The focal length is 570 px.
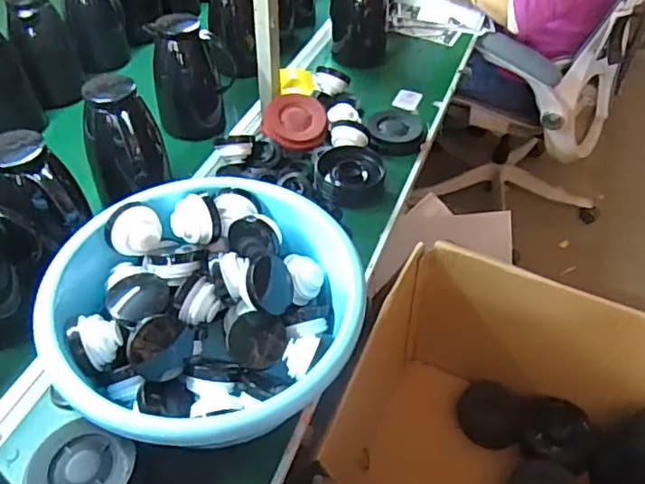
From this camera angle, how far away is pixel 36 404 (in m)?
0.71

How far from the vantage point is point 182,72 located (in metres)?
0.95

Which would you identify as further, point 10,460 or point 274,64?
point 274,64

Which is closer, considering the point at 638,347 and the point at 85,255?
the point at 85,255

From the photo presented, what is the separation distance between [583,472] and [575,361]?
21.7 centimetres

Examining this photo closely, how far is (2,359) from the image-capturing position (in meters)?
0.76

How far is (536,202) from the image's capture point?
190.0cm

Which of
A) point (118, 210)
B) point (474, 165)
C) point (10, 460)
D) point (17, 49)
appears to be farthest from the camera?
point (474, 165)

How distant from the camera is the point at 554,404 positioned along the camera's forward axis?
1.08 meters

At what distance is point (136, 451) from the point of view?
60.4 cm

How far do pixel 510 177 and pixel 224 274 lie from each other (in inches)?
53.89

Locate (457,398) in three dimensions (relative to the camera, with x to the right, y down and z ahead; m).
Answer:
(0.267, 0.310, 1.129)

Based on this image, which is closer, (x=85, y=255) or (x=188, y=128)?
(x=85, y=255)

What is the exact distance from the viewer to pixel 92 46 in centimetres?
106.3

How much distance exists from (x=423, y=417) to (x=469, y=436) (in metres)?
0.10

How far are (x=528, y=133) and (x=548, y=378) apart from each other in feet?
2.37

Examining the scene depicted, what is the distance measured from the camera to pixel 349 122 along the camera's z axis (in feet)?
3.37

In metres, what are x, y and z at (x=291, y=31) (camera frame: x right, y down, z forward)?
(-0.066, -0.444, 1.203)

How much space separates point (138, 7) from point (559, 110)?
981 millimetres

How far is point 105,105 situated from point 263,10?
30.2 centimetres

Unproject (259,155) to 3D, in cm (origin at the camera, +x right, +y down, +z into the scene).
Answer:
(-10.7, -14.7, 97.6)

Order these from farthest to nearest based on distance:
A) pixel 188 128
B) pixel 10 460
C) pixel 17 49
1. pixel 188 128
2. pixel 17 49
3. pixel 10 460

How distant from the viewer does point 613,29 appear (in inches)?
46.20
